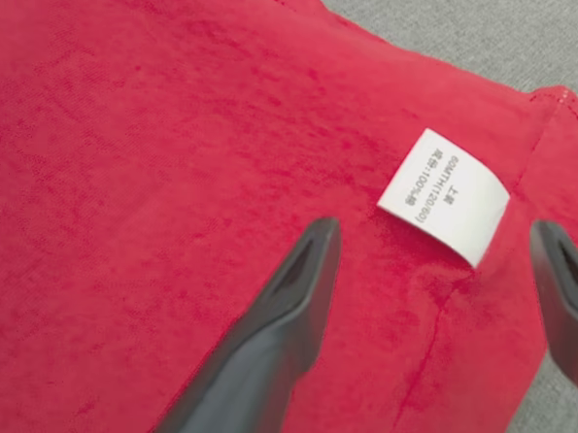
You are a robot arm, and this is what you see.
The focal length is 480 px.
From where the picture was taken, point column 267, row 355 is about 3.0 inches away.
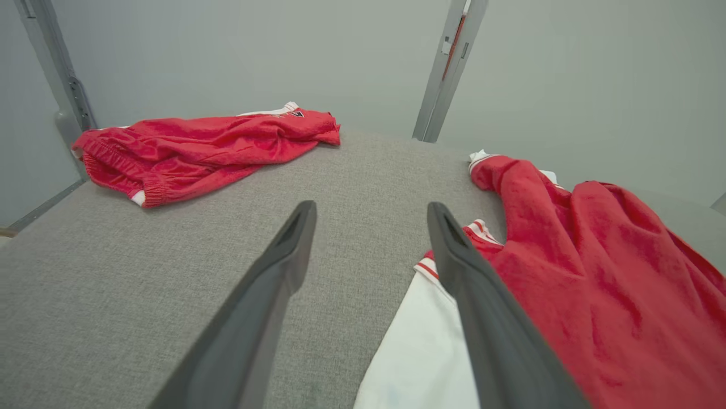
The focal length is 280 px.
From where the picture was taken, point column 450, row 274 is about 3.2 inches away.
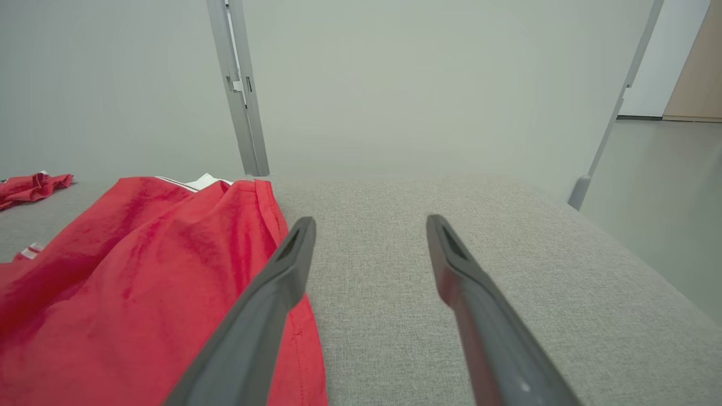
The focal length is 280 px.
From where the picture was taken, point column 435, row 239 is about 3.7 inches away.
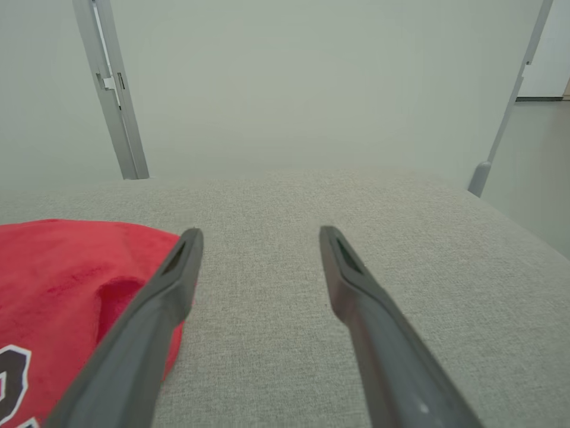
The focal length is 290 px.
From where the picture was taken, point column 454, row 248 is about 12.7 inches away.
